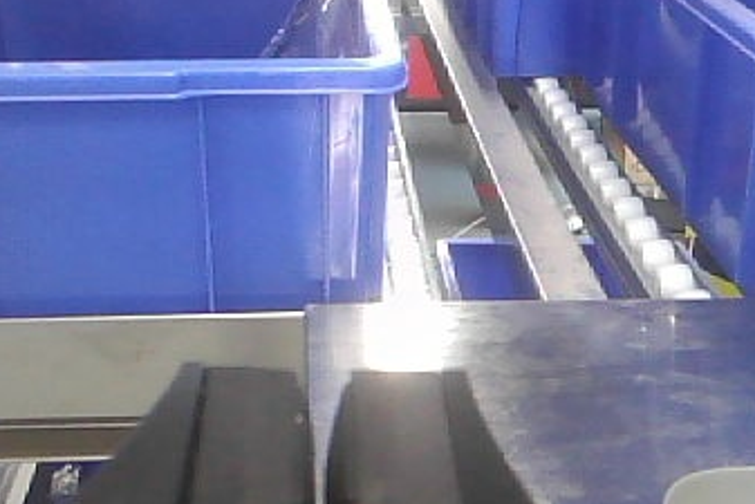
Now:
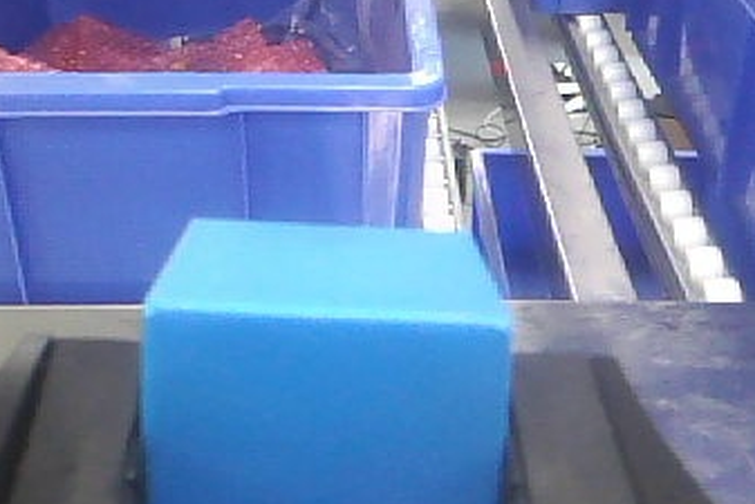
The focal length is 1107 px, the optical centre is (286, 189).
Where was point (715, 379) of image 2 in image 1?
[693, 358]
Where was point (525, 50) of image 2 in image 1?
[486, 101]
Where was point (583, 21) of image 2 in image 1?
[541, 83]
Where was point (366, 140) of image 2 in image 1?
[327, 126]
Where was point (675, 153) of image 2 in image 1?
[638, 189]
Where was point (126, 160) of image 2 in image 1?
[81, 153]
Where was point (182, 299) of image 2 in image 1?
moved
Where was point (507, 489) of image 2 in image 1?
on the gripper
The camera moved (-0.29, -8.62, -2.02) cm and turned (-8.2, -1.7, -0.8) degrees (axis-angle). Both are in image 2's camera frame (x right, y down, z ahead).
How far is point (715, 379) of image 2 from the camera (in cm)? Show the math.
Same point in image 1: (693, 358)
Lens distortion: small
With the camera's turn undone = (693, 358) rotated by (8.2, 1.7, 0.8) degrees = (724, 205)
Parallax in y = 205 - 379 = -174 px
Pixels from centre = 205 - 189 = 16 px
Depth = (focal length * move down - pixels from centre * move ahead) / parallax = (1107 * (-8.62) - 16 * (-2.02)) / (-174) = (-9542.34 - (-32.32)) / (-174) = -9510.02 / (-174) = 54.7 cm
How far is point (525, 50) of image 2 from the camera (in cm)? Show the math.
Same point in image 1: (486, 101)
Lens distortion: small
With the camera's turn undone = (486, 101) rotated by (8.2, 1.7, 0.8) degrees = (527, -59)
Parallax in y = -59 - 50 = -109 px
Pixels from centre = -59 - 189 = -248 px
Depth = (focal length * move down - pixels from centre * move ahead) / parallax = (1107 * (-8.62) - (-248) * (-2.02)) / (-109) = (-9542.34 - 500.96) / (-109) = -10043.3 / (-109) = 92.1 cm
